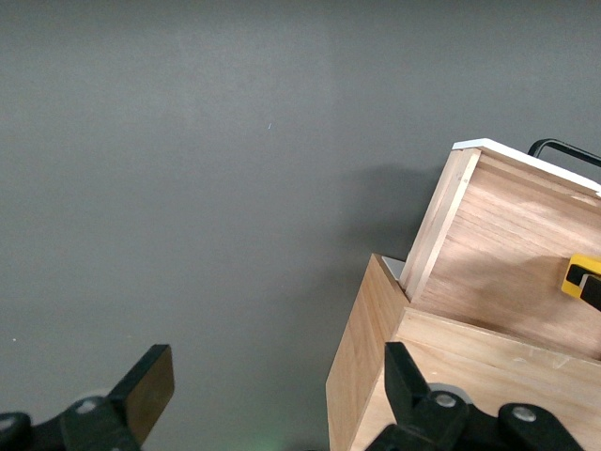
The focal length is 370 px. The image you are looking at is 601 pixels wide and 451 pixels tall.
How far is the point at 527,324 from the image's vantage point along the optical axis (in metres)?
0.488

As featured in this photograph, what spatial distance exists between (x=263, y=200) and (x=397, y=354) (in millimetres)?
456

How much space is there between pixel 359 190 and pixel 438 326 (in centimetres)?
24.9

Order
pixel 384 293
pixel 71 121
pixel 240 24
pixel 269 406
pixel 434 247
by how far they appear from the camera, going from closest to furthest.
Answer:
pixel 434 247 < pixel 384 293 < pixel 240 24 < pixel 71 121 < pixel 269 406

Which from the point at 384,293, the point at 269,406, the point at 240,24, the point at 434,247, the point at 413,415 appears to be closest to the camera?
the point at 413,415

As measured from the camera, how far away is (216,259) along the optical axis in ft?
1.958

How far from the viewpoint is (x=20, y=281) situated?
0.613m

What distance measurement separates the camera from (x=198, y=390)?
66.0 centimetres

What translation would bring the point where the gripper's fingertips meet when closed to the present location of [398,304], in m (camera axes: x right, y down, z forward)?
(0.117, 0.022, 0.241)

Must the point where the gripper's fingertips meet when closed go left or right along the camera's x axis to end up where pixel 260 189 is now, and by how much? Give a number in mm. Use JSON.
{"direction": "left", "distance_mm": 56}

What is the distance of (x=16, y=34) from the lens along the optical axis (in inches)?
20.44

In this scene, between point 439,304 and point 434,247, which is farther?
point 439,304

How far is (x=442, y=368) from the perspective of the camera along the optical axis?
399 mm

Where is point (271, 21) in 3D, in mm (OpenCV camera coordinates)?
(-44, -293, 509)

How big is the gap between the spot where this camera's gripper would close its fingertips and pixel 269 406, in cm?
56.8

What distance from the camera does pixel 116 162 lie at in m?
0.561

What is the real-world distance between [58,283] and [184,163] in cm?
30.6

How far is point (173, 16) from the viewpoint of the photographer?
51.0 centimetres

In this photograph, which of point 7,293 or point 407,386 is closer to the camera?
point 407,386

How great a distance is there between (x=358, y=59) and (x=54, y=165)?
491mm

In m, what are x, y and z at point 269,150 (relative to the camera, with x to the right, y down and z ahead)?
(-0.051, -0.119, 0.552)

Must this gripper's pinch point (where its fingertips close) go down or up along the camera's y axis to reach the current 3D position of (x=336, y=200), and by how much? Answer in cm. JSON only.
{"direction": "up", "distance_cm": 10.7}

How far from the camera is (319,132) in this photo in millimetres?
545

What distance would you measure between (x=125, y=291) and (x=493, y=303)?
572mm

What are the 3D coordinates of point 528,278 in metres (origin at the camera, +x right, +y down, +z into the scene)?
(0.296, 0.065, 0.476)

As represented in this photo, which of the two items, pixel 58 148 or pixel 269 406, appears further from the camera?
pixel 269 406

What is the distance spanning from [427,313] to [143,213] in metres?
0.449
